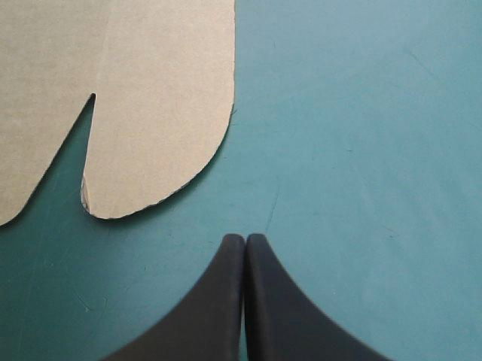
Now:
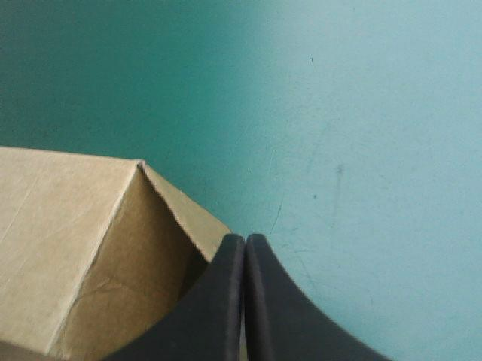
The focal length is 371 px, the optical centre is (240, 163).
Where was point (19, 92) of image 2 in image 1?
out of view
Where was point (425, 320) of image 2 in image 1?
[331, 54]
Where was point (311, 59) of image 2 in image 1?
out of view
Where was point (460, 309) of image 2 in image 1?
[363, 44]
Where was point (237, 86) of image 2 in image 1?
out of view
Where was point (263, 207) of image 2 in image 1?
out of view
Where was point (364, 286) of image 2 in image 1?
[270, 29]
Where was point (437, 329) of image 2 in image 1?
[343, 59]
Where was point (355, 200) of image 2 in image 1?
out of view
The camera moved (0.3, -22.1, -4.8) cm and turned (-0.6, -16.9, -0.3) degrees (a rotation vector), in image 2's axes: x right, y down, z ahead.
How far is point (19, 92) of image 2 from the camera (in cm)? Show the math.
Same point in image 1: out of view, so can't triangulate
Estimated depth ≈ 51.9 cm
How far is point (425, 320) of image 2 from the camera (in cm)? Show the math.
Same point in image 1: (331, 54)
Lens distortion: small
Without the rotation = (331, 54) rotated by (0.6, 16.9, 0.3) degrees = (461, 36)
Shift in y = 36 - 320 = -284 px
Pixels from centre = 36 - 163 = -127 px
Depth = (focal length * move down - pixels from centre * move ahead) / shift = (371 * (-22.1) - (-127) * (-4.8)) / (-284) = (-8199.1 - 609.6) / (-284) = -8808.7 / (-284) = 31.0 cm
